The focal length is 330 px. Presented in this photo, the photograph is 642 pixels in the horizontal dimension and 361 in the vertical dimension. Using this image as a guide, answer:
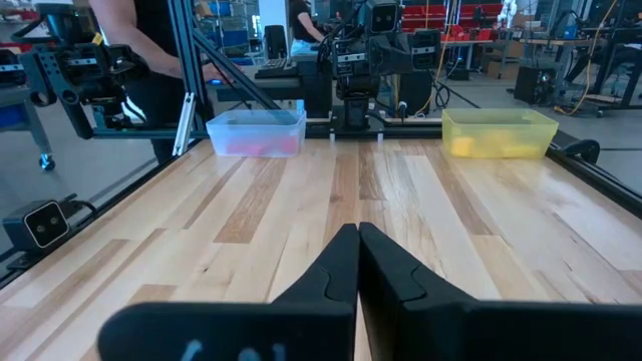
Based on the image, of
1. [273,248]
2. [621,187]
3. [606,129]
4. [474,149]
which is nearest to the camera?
[273,248]

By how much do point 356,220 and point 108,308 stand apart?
287mm

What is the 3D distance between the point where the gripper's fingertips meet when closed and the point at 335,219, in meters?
0.327

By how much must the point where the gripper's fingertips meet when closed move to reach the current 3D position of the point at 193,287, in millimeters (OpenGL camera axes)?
(-142, -88, -217)

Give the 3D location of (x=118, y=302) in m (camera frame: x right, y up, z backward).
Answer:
(-0.197, -0.116, -0.310)

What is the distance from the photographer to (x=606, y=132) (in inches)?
118.12

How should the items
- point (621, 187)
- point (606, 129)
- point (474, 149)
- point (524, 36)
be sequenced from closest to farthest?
1. point (621, 187)
2. point (474, 149)
3. point (606, 129)
4. point (524, 36)

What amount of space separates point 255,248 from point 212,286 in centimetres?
6.9

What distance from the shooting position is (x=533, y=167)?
0.565 metres

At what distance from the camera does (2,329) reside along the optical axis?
11.25 inches

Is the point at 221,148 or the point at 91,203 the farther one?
the point at 221,148

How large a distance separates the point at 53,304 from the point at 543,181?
663 mm

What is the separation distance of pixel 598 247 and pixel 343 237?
1.368 feet

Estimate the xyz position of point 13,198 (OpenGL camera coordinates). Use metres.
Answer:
(-1.971, -0.099, -2.044)

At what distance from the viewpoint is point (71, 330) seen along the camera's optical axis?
0.927ft

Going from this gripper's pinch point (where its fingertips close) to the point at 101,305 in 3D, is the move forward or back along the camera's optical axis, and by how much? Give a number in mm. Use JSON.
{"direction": "forward", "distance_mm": 199}

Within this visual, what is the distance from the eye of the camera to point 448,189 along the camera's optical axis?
504 millimetres

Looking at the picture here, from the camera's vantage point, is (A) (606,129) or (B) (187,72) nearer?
(B) (187,72)

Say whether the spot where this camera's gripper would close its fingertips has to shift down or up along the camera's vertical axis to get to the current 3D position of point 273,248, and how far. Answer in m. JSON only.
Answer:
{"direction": "down", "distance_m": 0.059}

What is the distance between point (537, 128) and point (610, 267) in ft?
1.080

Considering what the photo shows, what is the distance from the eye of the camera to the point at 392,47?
1.719ft

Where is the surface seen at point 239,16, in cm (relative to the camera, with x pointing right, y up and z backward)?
(-88.2, 175.1, -339.7)

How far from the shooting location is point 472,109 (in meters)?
0.709

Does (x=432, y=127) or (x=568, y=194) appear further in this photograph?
(x=432, y=127)

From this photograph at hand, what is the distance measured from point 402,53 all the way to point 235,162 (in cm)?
35.7

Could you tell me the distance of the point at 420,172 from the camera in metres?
0.560

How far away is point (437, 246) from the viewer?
376 mm
